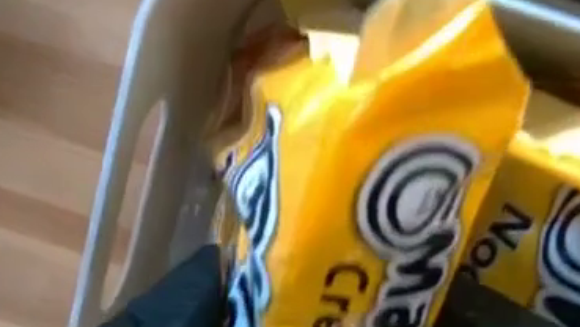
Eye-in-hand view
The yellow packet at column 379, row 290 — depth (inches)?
2.7
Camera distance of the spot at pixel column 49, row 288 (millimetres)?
201
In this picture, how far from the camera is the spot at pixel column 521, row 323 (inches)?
2.8
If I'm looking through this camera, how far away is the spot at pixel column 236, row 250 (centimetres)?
8.1
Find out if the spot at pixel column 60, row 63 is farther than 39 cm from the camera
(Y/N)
N
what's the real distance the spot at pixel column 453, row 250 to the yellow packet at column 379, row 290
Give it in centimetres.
1.1
